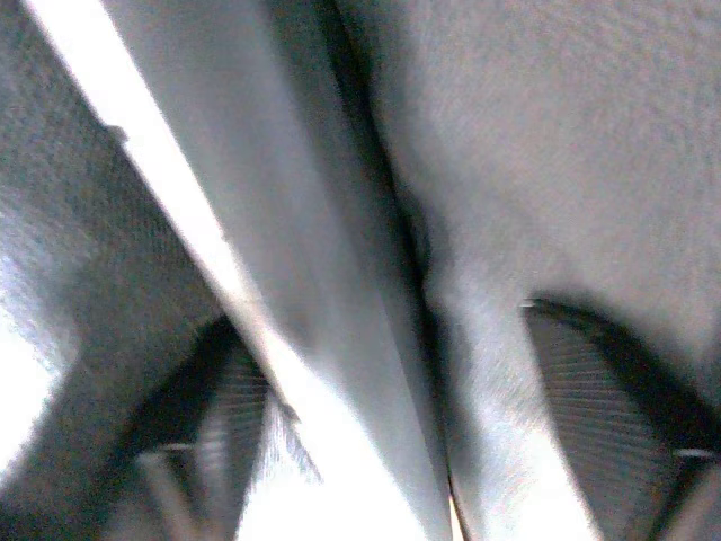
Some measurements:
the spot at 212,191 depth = 71 mm
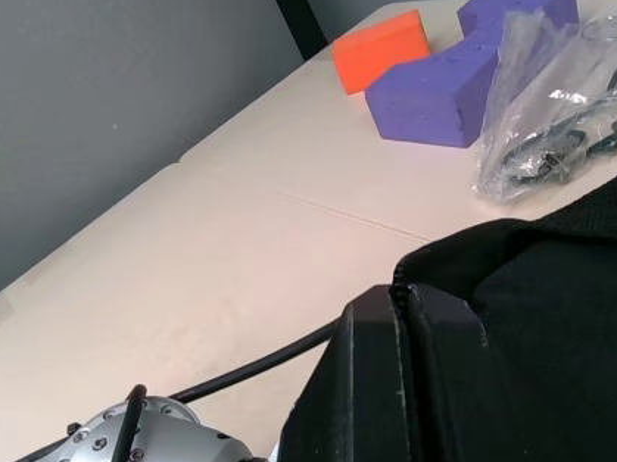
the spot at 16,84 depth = 661 mm
